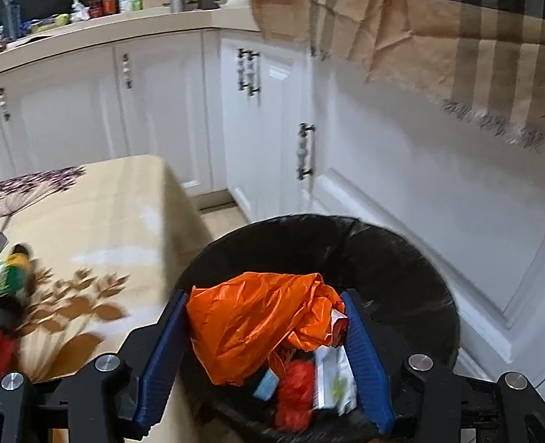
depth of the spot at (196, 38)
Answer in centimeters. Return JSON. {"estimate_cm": 97.6}
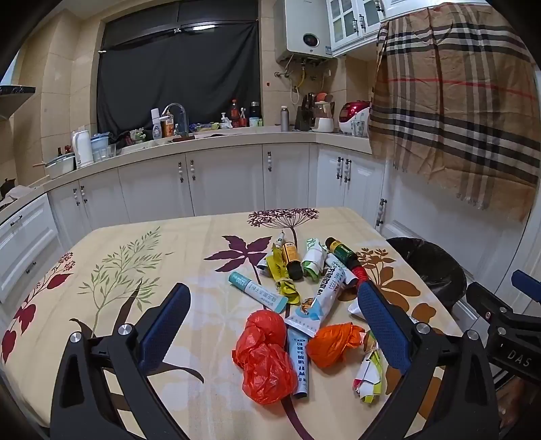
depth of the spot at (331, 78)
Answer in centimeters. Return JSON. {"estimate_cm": 134.5}
